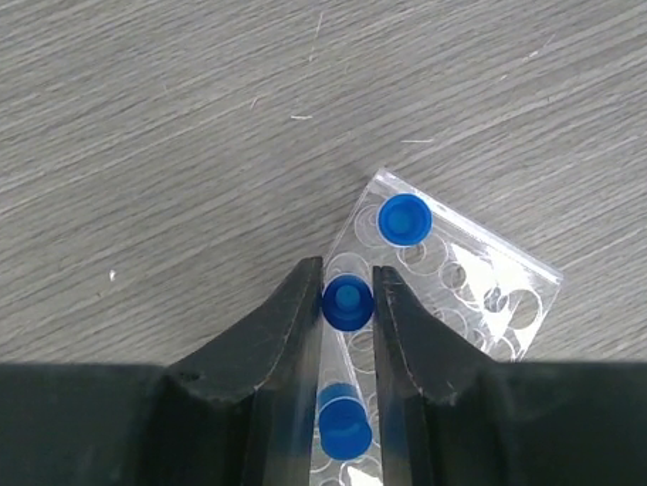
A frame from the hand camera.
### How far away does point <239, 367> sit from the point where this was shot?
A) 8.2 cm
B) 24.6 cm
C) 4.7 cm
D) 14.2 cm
A) 8.2 cm

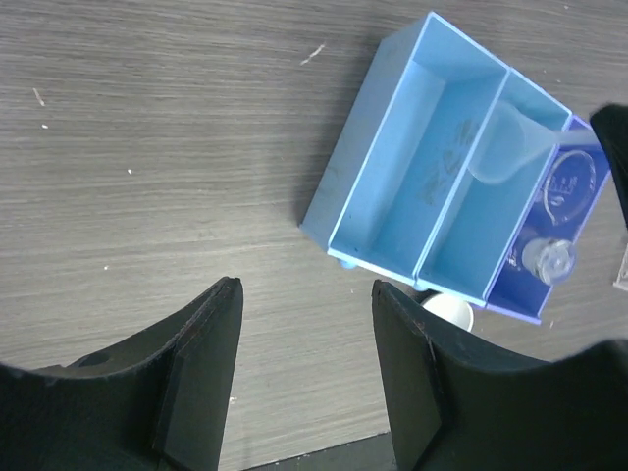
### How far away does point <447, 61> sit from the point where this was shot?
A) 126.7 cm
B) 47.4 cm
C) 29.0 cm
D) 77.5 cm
C) 29.0 cm

